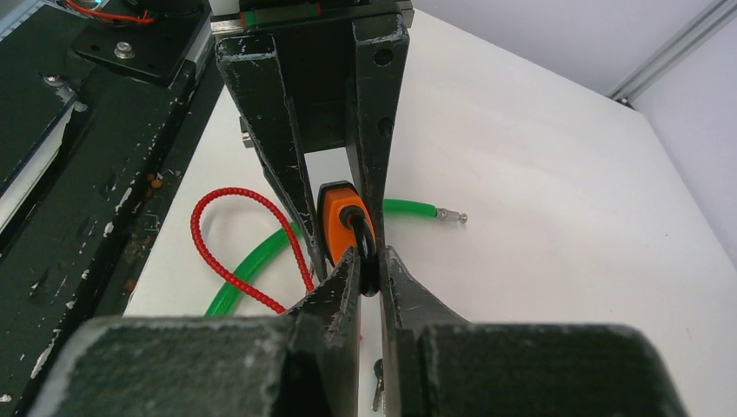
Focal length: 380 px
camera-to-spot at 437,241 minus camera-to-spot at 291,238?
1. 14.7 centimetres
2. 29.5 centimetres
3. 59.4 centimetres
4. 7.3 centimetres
4

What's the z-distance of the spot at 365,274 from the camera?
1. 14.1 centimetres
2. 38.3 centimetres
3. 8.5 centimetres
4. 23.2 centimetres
1

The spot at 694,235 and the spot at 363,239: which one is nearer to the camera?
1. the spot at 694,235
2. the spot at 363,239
2

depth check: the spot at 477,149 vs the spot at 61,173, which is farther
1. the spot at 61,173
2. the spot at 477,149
2

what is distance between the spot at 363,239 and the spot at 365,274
1.4 centimetres.

